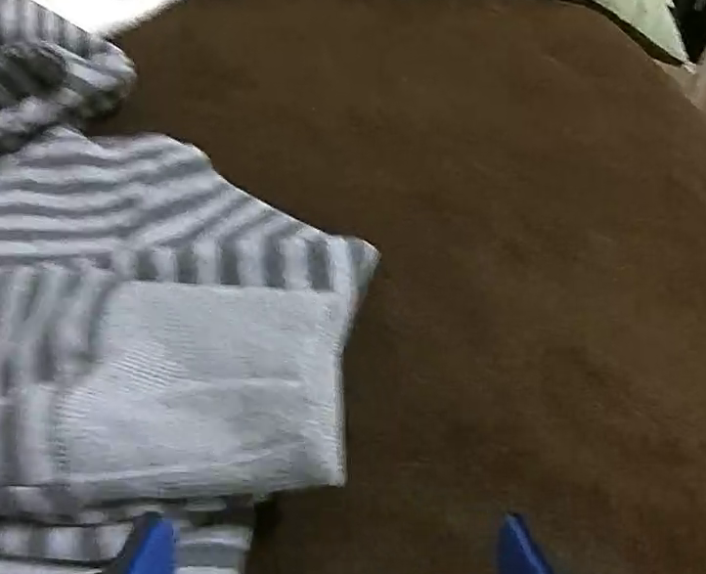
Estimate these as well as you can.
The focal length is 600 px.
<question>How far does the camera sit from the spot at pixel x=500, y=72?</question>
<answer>Roughly 48 centimeters</answer>
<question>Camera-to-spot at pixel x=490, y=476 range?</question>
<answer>Roughly 21 centimeters</answer>
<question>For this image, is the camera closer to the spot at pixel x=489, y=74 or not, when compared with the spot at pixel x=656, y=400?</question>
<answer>No</answer>
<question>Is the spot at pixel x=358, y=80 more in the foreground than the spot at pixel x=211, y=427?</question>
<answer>No</answer>
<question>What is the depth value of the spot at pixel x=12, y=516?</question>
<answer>Roughly 16 centimeters</answer>
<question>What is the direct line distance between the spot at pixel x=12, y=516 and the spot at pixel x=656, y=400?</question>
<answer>Roughly 26 centimeters</answer>
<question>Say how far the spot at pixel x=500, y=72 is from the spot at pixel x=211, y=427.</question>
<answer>Roughly 41 centimeters</answer>
